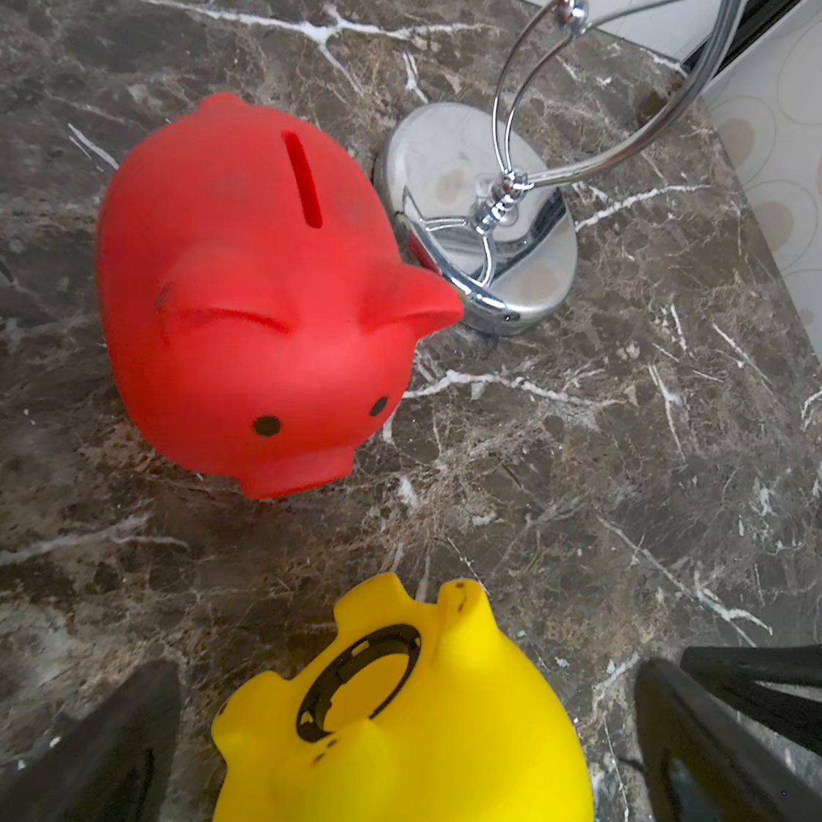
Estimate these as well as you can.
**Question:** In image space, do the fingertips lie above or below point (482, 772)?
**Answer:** above

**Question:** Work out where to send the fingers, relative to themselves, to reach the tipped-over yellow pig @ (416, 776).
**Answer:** right by 0.003 m, down by 0.037 m and forward by 0.005 m

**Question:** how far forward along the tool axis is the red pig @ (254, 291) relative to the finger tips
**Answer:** 0.050 m

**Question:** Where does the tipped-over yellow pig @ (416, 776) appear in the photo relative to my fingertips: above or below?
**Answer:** below

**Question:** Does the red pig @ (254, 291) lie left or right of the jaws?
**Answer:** left

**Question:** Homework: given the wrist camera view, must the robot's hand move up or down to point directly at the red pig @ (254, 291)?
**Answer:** up

